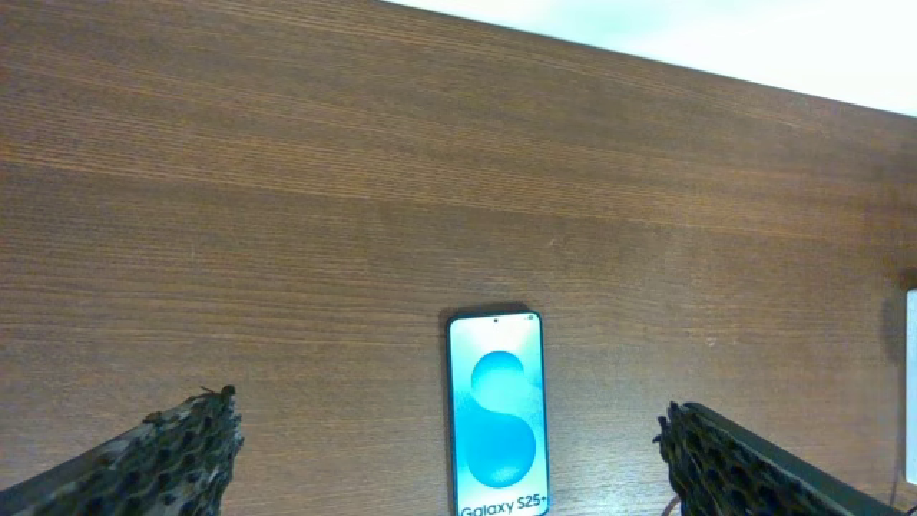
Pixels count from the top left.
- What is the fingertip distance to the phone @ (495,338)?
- Approximately 25.7 cm
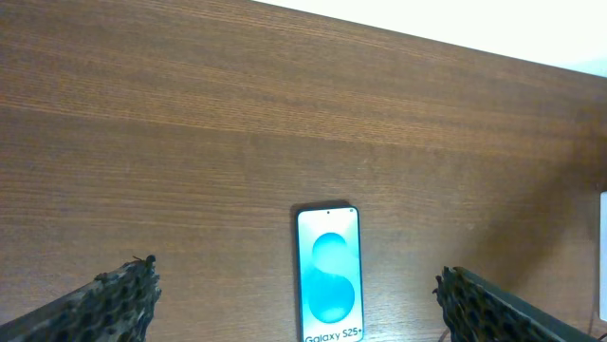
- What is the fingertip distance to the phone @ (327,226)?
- Approximately 25.7 cm
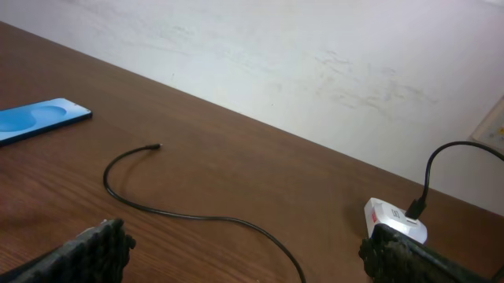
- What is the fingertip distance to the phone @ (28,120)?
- Approximately 43.7 cm
